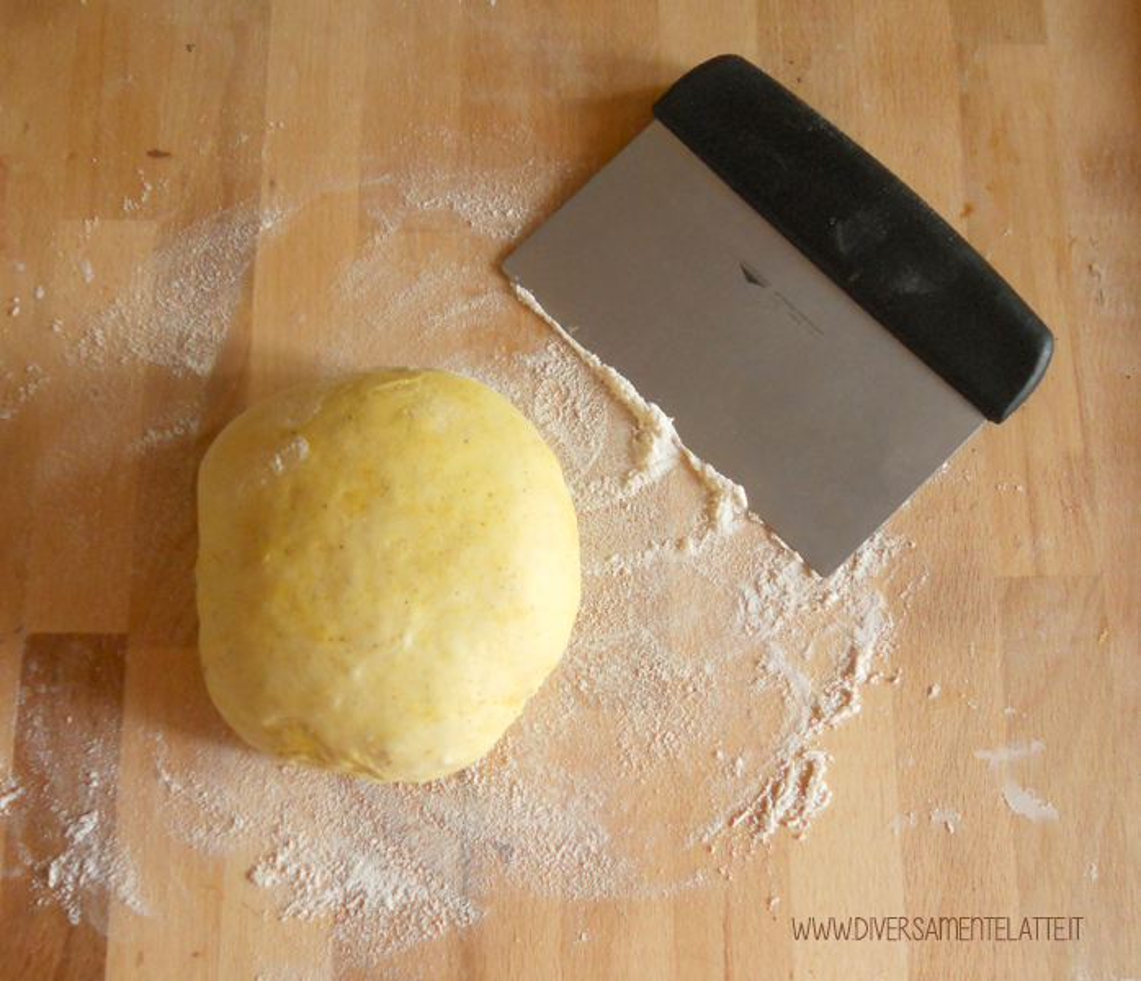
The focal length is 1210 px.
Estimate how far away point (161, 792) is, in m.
0.398
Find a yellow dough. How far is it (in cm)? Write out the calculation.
Location: (381, 571)
Opposite edges: (339, 770), (427, 371)
Apparent size = sqrt((427 - 339)^2 + (770 - 371)^2) = 409 px
Real size ≈ 11.8 cm
Depth = focal length * real size / apparent size = 1210 * 11.8 / 409 = 34.9 cm
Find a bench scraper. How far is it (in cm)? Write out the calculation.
Location: (783, 306)
Opposite edges: (612, 164), (955, 448)
Apparent size = sqrt((955 - 612)^2 + (448 - 164)^2) = 445 px
Real size ≈ 15.3 cm
Depth = focal length * real size / apparent size = 1210 * 15.3 / 445 = 41.6 cm
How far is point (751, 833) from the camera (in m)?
0.408
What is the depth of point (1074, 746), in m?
0.417
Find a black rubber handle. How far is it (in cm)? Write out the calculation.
Location: (863, 231)
Opposite edges: (687, 74), (1033, 385)
Apparent size = sqrt((1033 - 687)^2 + (385 - 74)^2) = 465 px
Real size ≈ 15.8 cm
Depth = focal length * real size / apparent size = 1210 * 15.8 / 465 = 41.1 cm
